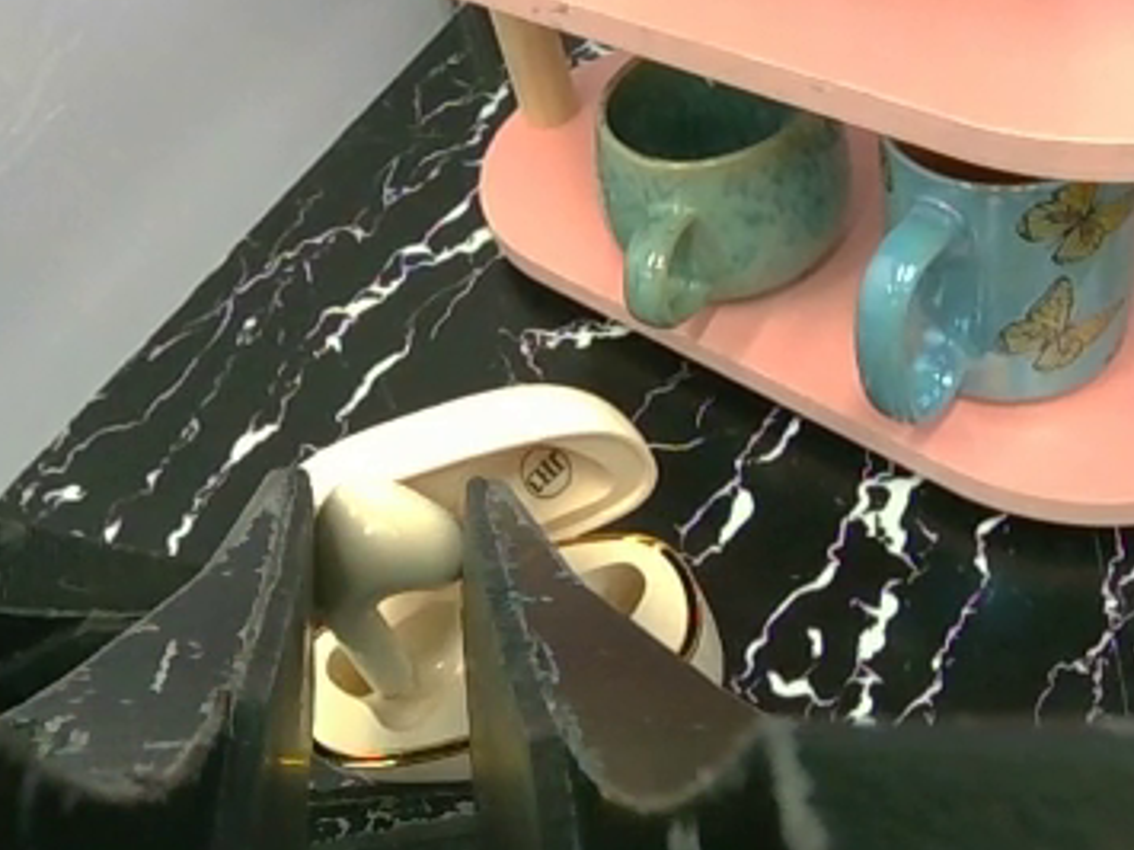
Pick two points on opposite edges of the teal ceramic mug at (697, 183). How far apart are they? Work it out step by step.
True span ≈ 9.9 cm
Edge pixels: (603, 206), (846, 147)
Span in pixels = √((846 - 603)² + (206 - 147)²) = 250 px
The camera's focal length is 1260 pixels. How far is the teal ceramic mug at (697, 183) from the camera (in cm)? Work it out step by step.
Depth = focal length · true span / span in pixels = 1260 · 9.9 / 250 = 49.9 cm
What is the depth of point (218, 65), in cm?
73.9
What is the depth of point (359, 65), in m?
0.806
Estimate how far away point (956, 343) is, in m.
0.442
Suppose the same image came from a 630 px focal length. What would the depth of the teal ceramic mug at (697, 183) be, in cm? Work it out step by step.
Depth = focal length · true span / span in pixels = 630 · 9.9 / 250 = 24.9 cm
